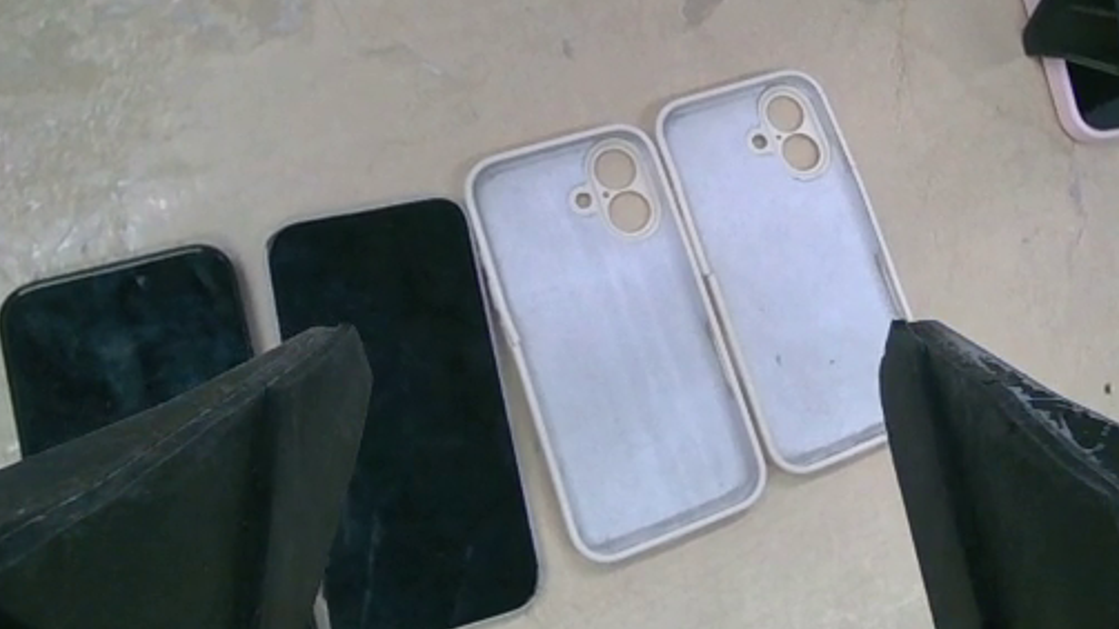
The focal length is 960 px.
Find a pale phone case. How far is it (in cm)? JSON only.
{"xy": [784, 230], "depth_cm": 38.5}
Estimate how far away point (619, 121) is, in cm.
38.1
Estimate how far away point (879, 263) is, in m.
0.39
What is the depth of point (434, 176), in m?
0.36
